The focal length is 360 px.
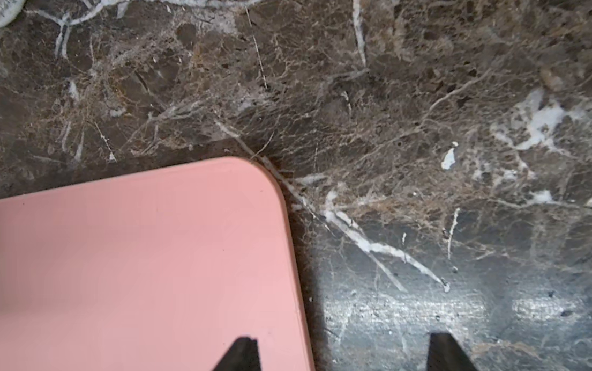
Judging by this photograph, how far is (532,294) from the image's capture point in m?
0.18

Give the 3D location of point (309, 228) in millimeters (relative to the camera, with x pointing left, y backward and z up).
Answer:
(-10, -229, -24)

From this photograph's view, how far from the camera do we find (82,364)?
1.121ft

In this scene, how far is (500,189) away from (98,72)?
0.28 metres

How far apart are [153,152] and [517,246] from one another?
0.793 ft

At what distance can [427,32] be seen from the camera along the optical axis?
0.582 ft

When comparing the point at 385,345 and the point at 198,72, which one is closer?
the point at 385,345

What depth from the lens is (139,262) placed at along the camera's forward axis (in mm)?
293

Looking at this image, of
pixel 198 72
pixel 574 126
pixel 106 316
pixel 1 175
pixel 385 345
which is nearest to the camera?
pixel 574 126

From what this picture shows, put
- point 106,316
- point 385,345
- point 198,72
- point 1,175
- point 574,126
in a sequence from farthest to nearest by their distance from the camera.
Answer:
point 1,175, point 106,316, point 198,72, point 385,345, point 574,126

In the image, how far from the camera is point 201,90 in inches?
9.74

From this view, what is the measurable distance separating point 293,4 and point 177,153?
0.13 metres

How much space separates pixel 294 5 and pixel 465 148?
0.12 m

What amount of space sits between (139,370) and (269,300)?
0.14m

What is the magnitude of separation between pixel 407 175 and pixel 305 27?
10.0 cm

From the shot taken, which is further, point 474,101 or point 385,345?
point 385,345

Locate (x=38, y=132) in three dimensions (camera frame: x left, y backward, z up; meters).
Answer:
(0.207, -0.325, 0.043)

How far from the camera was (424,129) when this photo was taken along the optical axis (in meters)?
0.19

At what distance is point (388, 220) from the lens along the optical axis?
0.20 metres

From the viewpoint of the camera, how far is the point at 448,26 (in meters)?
0.17

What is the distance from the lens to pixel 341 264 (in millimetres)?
223

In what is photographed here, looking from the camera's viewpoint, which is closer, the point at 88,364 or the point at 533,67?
the point at 533,67

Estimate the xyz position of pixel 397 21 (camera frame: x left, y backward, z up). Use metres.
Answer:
(-0.056, -0.183, 0.083)
